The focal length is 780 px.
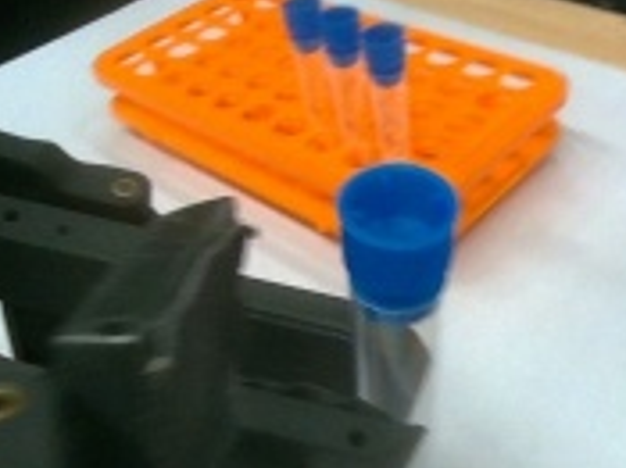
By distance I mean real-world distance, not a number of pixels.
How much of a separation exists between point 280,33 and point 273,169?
0.383 feet

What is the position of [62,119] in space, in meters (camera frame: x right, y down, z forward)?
(-0.156, -0.072, 0.501)

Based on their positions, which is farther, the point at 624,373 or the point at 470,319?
the point at 470,319

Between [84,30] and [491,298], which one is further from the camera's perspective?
[84,30]

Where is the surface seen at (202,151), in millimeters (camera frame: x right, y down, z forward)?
(-57, -43, 409)

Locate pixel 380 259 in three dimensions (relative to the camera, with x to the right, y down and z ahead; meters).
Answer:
(0.009, 0.003, 0.099)

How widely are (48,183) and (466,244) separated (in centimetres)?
23.7

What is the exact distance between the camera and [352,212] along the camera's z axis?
102 millimetres

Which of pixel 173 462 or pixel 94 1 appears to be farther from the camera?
pixel 94 1

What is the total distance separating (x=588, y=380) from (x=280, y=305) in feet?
0.622

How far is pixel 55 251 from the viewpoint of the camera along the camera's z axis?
5.66 inches

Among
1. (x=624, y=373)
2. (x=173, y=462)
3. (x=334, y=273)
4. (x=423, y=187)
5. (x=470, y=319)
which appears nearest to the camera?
(x=173, y=462)

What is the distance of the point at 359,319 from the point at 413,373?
0.046 ft

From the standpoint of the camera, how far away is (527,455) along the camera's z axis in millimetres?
269

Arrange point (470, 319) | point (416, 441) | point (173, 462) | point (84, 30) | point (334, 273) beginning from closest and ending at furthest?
point (173, 462) < point (416, 441) < point (470, 319) < point (334, 273) < point (84, 30)

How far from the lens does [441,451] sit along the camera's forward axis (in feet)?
0.909

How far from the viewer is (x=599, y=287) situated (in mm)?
322

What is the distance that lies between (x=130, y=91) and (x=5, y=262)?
11.72 inches

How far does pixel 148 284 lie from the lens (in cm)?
7.9

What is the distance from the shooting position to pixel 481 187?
35.3 centimetres

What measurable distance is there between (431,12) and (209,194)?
261 millimetres

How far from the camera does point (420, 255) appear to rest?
0.323 feet

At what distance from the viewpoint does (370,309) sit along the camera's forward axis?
10.8 cm
